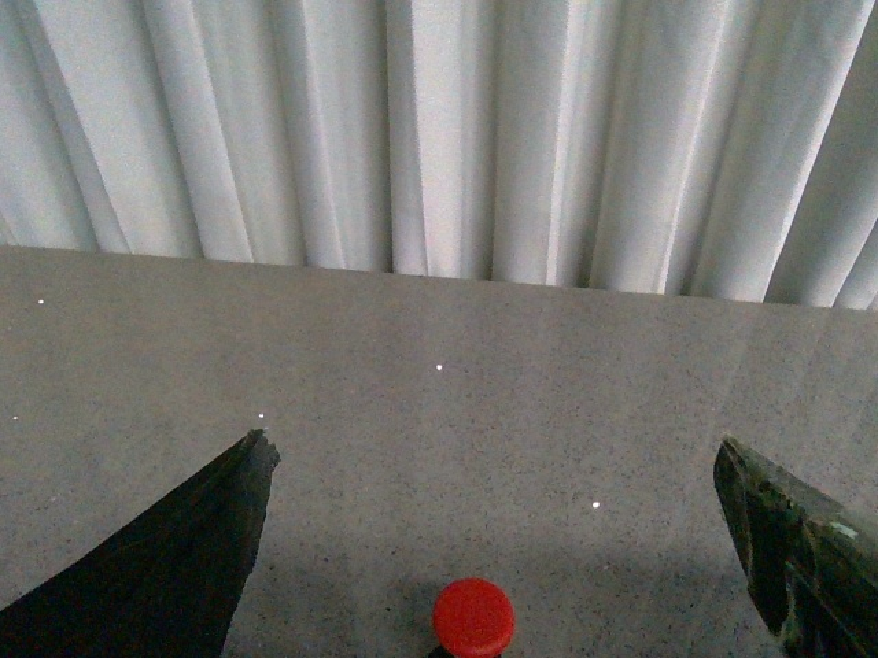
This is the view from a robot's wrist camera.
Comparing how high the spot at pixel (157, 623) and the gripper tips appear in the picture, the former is lower.
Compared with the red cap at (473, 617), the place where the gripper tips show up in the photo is higher.
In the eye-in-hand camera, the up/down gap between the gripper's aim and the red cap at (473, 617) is 163 mm down.
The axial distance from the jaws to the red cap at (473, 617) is 72 mm.
